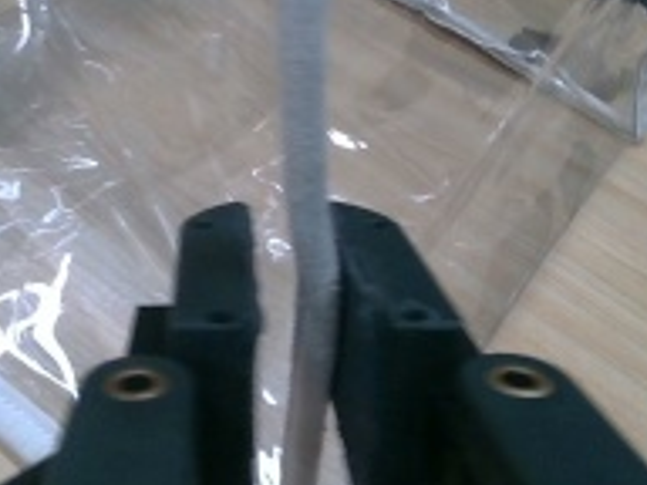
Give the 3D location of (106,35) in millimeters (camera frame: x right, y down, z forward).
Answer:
(-79, -76, 256)

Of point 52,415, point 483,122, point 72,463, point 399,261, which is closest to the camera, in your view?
point 72,463

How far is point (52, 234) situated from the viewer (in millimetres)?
197

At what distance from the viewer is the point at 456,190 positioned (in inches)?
10.01

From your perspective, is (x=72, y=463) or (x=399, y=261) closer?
(x=72, y=463)

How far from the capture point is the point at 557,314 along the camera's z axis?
23.2cm

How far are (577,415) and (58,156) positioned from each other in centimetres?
18.2

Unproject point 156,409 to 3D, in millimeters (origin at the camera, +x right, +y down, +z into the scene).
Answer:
(-15, 15, 64)

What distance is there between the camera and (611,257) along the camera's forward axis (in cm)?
25.5

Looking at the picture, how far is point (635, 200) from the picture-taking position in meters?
0.276

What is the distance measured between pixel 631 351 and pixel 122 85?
0.180 metres

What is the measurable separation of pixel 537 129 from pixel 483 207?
5.4cm

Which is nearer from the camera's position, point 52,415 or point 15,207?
point 52,415

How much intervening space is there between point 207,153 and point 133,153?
0.94 inches

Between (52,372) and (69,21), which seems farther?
(69,21)

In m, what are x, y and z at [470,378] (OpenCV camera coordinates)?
(0.013, 0.013, 0.072)

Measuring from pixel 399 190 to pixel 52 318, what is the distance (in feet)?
0.393

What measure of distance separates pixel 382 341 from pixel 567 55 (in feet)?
0.929

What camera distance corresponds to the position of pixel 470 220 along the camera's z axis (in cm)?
24.7

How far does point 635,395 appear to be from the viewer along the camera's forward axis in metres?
0.221

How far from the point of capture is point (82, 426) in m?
0.061

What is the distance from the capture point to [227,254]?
0.291ft

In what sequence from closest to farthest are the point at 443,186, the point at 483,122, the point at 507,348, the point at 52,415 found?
1. the point at 52,415
2. the point at 507,348
3. the point at 443,186
4. the point at 483,122
